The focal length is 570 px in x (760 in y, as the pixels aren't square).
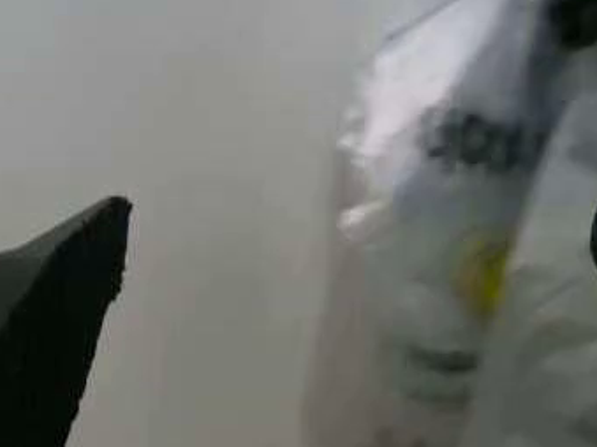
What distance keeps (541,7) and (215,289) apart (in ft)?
1.032

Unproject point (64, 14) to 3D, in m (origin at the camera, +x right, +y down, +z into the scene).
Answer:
(-0.185, -0.124, 0.454)

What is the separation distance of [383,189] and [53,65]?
275mm

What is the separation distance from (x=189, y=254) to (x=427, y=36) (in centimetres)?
24.0

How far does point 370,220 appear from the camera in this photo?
0.456m

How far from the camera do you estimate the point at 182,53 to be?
46.3cm

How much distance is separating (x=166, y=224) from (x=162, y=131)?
60 millimetres

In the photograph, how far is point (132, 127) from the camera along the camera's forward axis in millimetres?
474

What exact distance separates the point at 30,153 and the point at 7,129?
2.3cm

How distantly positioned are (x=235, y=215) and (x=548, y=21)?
10.82 inches

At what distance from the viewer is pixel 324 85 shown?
473 mm

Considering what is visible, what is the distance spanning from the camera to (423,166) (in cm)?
44.8

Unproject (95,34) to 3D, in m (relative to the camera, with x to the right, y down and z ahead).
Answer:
(-0.161, -0.113, 0.458)

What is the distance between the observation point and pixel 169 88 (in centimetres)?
46.9

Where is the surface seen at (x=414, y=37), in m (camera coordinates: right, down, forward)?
(0.093, -0.111, 0.455)

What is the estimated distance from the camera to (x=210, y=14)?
1.504 feet

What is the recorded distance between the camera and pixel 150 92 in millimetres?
469

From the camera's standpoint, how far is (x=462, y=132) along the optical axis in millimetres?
444
